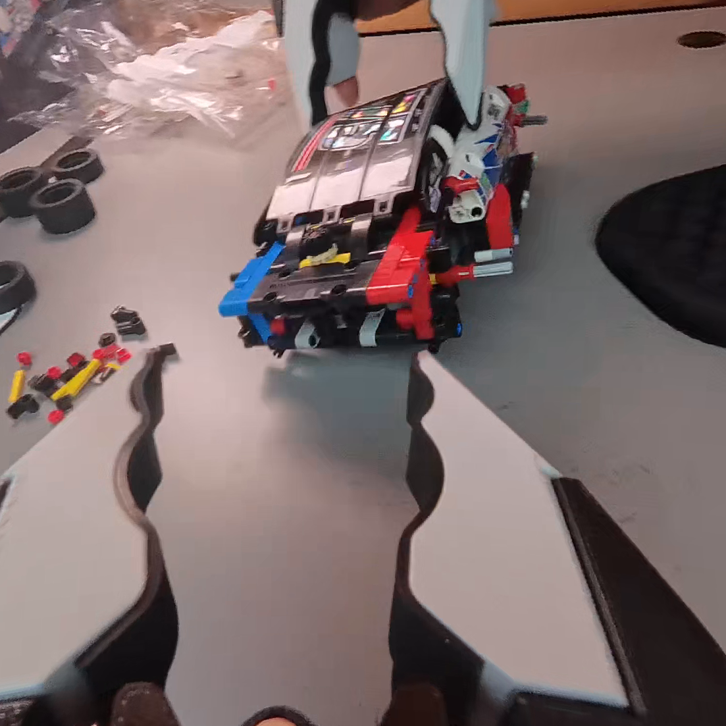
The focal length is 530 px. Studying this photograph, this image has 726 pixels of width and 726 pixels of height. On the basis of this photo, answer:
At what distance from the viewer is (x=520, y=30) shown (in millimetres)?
574

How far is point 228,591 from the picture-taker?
188 mm

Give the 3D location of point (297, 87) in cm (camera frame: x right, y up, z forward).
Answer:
(-3.9, 14.2, 29.4)

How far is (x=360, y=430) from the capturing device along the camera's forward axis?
0.240 m

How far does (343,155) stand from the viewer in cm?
25.8

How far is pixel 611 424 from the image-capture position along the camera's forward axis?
0.772 ft

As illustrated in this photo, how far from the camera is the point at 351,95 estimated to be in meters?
0.338

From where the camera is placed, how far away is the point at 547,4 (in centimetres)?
57.7

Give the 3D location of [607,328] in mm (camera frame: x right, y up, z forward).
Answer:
(113, 13, 276)

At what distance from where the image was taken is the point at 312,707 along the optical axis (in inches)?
6.30

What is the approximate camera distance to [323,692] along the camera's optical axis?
16.3 cm
